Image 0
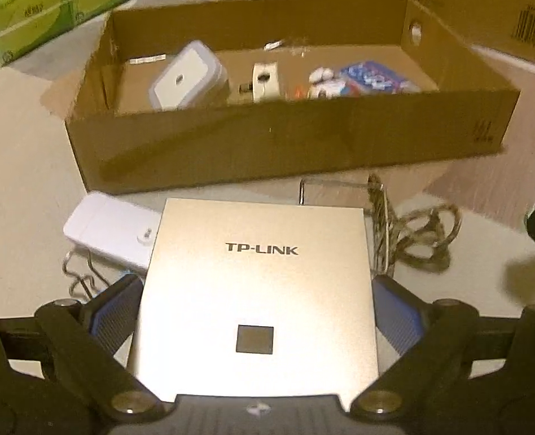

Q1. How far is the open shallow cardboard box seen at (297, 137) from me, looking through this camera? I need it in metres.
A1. 0.271

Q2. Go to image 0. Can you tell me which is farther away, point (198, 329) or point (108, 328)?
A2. point (198, 329)

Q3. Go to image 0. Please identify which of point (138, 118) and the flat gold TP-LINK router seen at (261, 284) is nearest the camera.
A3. flat gold TP-LINK router seen at (261, 284)

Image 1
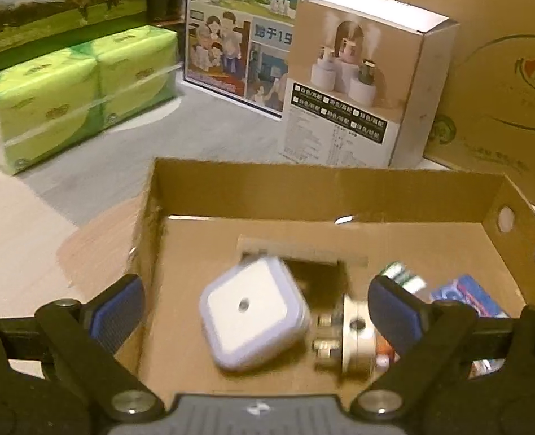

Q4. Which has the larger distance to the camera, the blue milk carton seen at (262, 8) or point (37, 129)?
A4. blue milk carton seen at (262, 8)

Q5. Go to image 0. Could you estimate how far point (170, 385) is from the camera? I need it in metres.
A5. 0.125

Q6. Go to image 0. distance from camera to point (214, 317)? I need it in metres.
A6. 0.139

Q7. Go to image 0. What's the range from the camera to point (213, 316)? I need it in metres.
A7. 0.139

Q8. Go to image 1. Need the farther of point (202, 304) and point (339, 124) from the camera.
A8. point (339, 124)

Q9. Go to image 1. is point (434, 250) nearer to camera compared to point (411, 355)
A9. no

